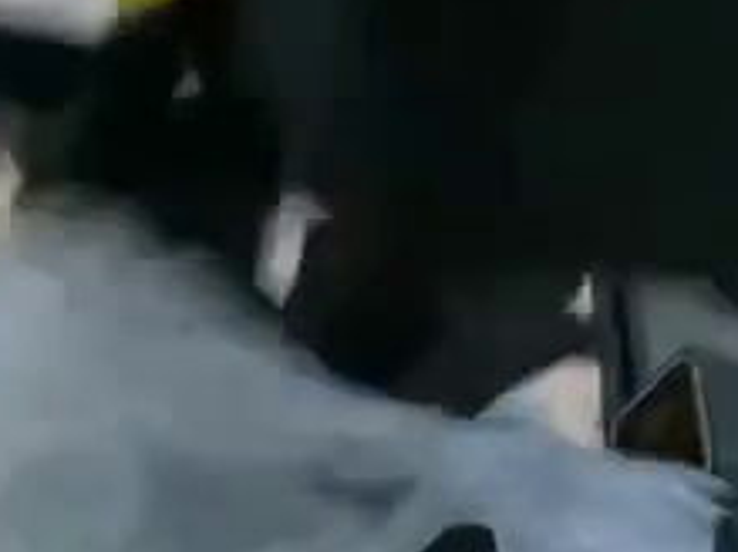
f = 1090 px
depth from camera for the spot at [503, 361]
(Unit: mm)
Approx. 149 mm
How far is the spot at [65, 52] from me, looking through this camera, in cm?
Approx. 14.5 cm
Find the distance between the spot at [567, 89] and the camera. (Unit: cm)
Approx. 9.6 cm
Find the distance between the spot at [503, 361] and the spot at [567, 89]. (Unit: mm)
Approx. 60 mm
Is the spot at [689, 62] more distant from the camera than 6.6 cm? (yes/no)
Yes
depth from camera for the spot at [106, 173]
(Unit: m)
Approx. 0.146 m
